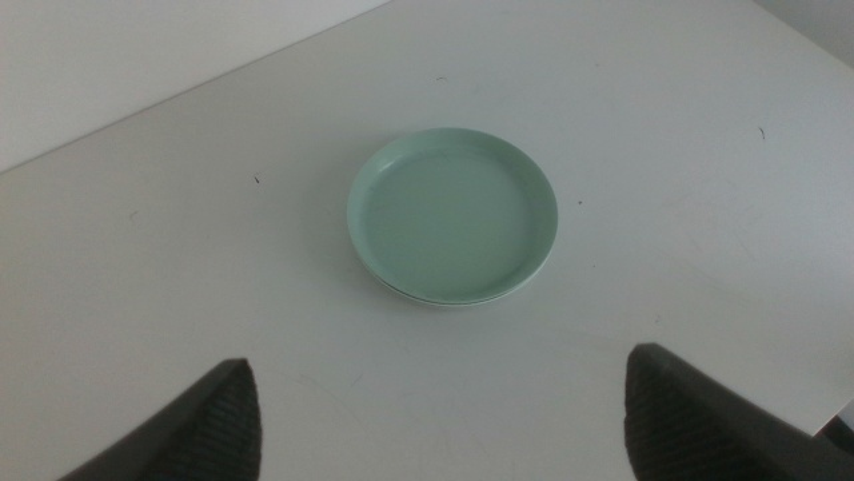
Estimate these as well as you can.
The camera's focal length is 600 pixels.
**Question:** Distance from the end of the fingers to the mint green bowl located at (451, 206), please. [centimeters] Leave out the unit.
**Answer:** 44.6

